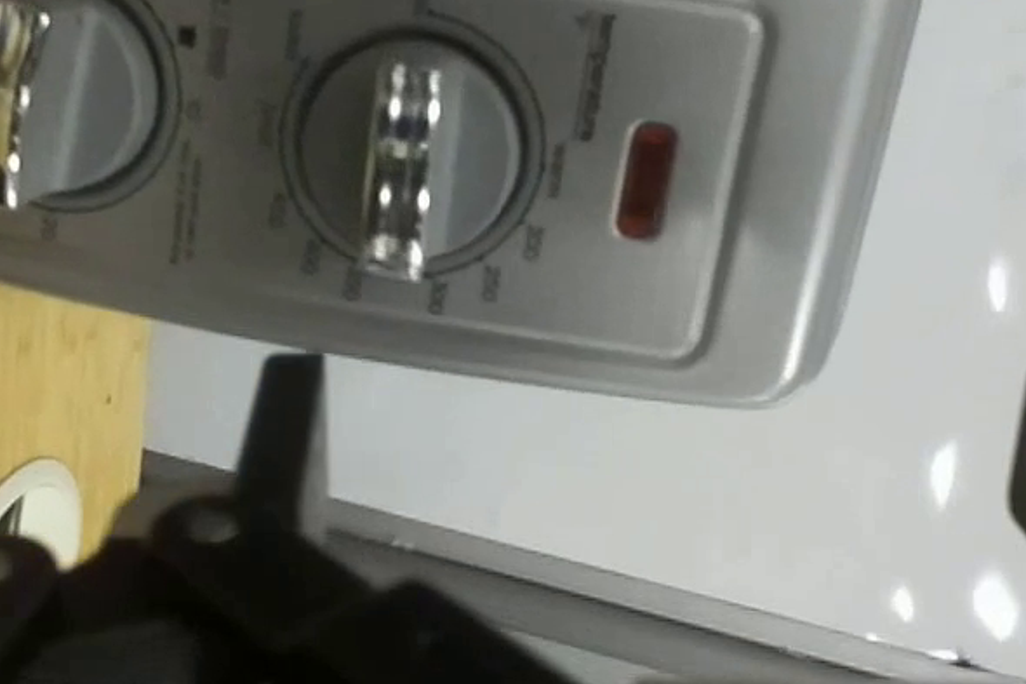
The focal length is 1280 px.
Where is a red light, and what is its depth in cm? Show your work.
Location: (649, 160)
Opposite edges: (634, 240), (657, 123)
Apparent span = √((657 − 634)² + (240 − 123)²) = 119 px
Real span ≈ 2.0 cm
Depth = focal length × real span / apparent span = 1280 × 2.0 / 119 = 21.5 cm
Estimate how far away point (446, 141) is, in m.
0.209
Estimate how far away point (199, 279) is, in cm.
22.9
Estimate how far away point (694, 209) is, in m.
0.218
